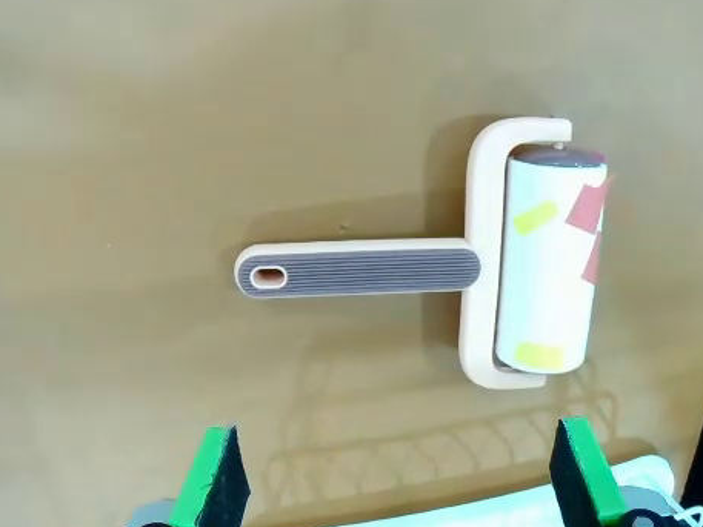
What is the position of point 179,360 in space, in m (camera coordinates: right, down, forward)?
(-0.088, 0.049, 0.274)

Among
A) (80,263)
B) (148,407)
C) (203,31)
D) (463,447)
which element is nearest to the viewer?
(203,31)

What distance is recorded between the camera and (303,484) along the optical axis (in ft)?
1.010

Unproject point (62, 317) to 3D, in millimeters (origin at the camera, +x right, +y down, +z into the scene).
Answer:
(-148, 26, 258)

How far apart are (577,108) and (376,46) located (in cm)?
10.7

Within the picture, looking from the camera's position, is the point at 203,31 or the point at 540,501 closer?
the point at 203,31

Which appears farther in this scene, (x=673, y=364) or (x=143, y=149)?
(x=673, y=364)

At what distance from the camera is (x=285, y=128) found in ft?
0.809

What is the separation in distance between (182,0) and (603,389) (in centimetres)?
31.9

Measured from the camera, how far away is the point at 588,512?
103 millimetres

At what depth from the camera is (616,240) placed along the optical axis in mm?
287

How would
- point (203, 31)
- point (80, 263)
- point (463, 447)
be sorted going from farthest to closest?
point (463, 447)
point (80, 263)
point (203, 31)

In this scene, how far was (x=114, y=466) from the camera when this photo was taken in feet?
0.945

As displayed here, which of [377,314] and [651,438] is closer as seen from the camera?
[377,314]

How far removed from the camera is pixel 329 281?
0.836ft

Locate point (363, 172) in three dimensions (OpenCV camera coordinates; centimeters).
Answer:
(0.5, -4.2, 25.8)

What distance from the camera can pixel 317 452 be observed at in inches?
11.88

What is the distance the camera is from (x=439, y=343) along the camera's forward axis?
0.291 m

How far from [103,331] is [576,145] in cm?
25.8

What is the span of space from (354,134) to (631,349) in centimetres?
21.3

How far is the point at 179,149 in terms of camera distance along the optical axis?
24.3 centimetres

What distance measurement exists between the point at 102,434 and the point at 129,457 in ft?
0.068

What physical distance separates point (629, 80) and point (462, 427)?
0.217 metres
